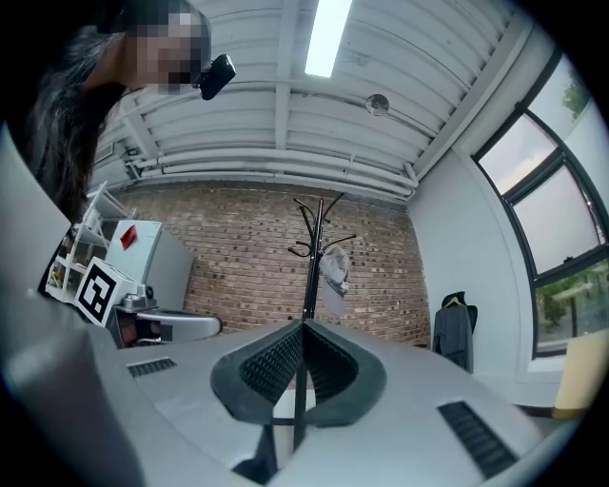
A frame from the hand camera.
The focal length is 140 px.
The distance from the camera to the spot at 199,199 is 56.8 in.
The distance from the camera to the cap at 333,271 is 20.8 in.
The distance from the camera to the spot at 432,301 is 53.0 in.
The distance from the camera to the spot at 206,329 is 6.0 in.
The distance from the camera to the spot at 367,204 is 69.7 in.
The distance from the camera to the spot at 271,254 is 52.4 in.
